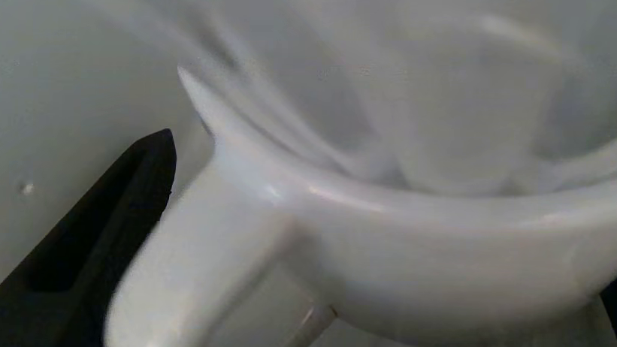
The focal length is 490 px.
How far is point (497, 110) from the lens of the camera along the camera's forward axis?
13.1 centimetres

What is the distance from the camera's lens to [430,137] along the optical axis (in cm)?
12.9

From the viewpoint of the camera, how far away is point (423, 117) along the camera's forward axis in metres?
0.132

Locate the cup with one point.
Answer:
[439,203]

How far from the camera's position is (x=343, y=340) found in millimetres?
120
